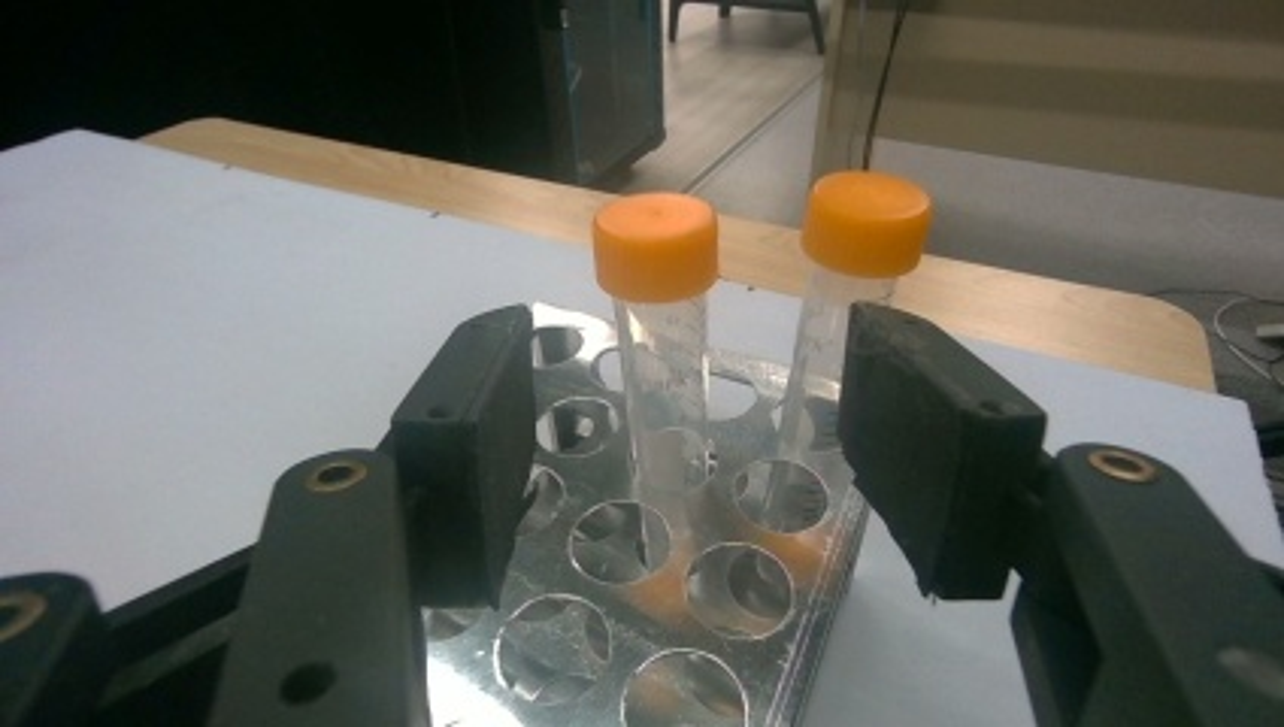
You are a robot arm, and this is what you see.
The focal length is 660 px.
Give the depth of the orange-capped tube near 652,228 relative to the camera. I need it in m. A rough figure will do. 0.11 m or so.
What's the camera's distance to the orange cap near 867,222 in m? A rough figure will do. I'd estimate 0.11 m.
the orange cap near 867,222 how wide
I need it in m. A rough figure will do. Approximately 0.02 m.
